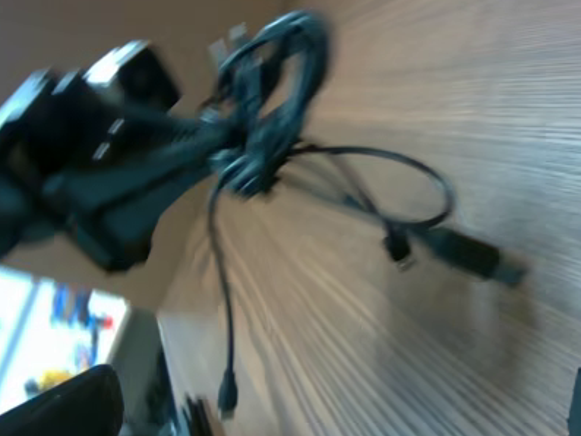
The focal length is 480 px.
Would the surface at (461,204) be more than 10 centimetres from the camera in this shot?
Yes.

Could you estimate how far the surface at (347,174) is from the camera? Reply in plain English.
That's 43.1 centimetres.

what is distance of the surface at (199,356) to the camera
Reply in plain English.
Roughly 62.7 centimetres from the viewpoint.

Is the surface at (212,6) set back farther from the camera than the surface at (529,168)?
Yes.

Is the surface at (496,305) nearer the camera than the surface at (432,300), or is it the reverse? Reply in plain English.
Closer: the surface at (496,305)

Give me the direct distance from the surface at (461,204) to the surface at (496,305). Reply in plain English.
~7.3 centimetres

